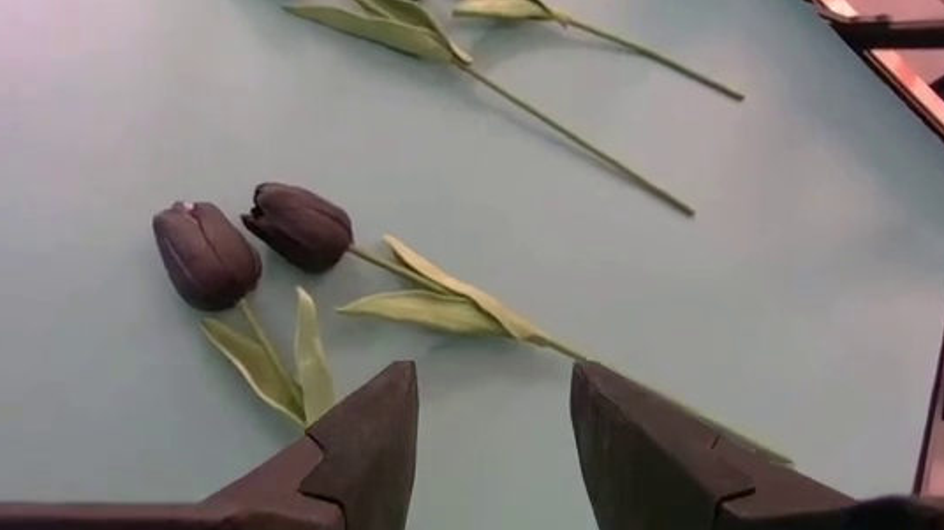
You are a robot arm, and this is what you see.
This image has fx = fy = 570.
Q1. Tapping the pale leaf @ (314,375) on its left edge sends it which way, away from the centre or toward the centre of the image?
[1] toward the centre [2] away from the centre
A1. [1]

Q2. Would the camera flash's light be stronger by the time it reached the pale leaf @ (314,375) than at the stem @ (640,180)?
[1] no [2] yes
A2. [2]

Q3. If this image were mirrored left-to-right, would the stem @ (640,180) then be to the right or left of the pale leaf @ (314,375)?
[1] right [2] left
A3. [2]

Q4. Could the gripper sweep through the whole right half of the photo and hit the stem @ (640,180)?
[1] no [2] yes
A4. [2]

